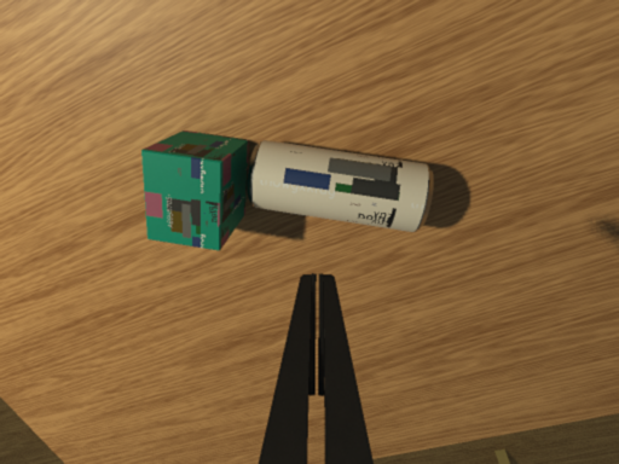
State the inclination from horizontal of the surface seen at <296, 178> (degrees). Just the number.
21
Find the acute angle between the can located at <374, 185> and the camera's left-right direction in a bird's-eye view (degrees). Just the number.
7
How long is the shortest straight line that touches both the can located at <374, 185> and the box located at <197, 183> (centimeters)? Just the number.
1.2
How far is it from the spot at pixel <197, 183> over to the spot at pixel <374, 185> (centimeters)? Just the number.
12.3
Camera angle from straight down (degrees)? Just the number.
26
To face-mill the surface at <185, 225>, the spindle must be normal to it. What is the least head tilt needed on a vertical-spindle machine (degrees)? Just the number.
0
